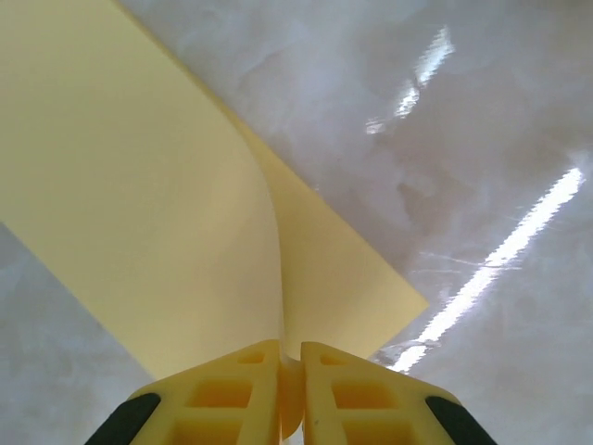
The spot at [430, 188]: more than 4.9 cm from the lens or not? yes
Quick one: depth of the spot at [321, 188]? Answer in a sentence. It's about 12.5 cm away.
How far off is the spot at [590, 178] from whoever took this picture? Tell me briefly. About 11.2 cm from the camera.
